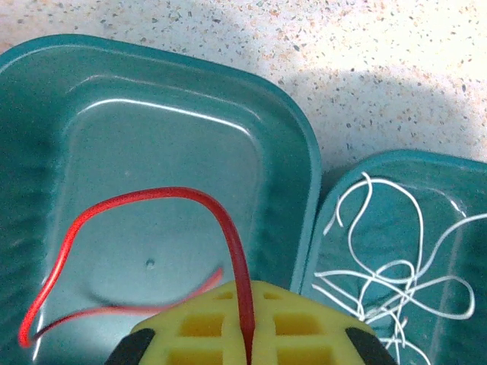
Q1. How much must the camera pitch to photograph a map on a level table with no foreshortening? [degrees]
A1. 9

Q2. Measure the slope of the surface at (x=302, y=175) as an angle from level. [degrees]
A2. 82

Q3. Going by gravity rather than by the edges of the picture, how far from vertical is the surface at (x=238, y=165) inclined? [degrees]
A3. 87

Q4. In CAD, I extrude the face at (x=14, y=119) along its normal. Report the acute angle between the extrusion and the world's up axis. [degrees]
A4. 83

